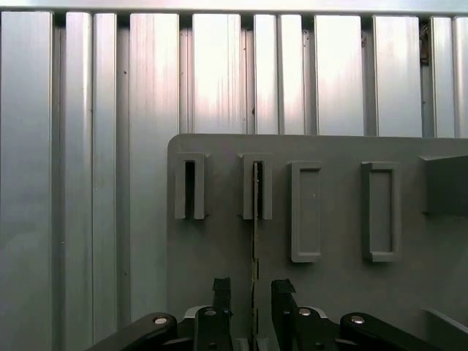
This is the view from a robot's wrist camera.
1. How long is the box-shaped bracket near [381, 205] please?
~5.8 cm
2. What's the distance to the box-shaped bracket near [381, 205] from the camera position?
~17.1 cm
